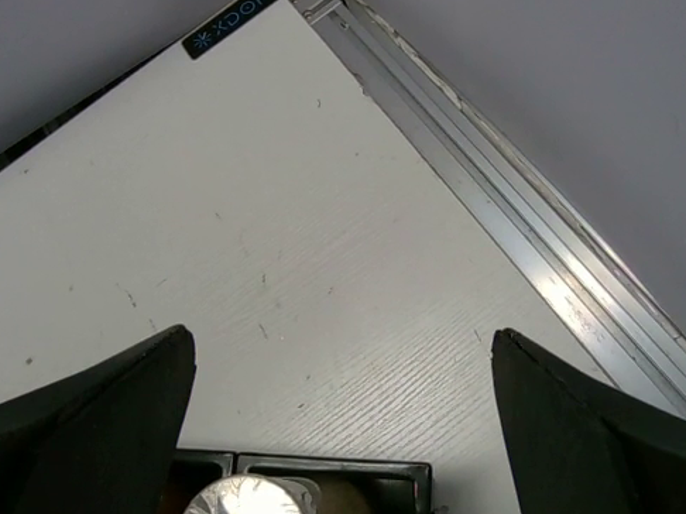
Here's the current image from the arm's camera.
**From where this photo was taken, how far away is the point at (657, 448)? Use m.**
0.068 m

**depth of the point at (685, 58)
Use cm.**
24.4 cm

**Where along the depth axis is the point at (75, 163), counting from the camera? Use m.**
0.573 m

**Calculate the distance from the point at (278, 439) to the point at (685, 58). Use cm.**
34.7 cm

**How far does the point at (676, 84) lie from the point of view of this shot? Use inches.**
10.2 in

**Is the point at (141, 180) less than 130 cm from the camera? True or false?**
True

